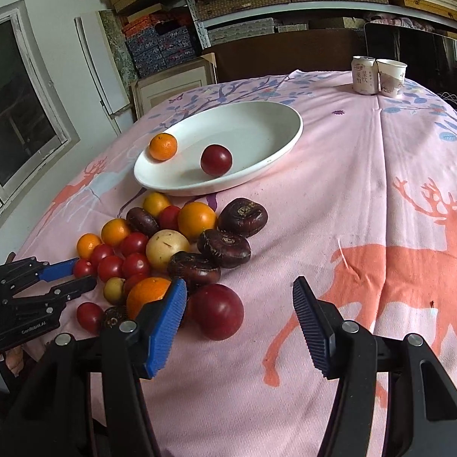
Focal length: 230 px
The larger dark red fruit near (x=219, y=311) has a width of 4 centimetres.
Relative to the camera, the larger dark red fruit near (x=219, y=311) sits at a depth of 14 centimetres.
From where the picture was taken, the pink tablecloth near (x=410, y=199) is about 20 centimetres away.
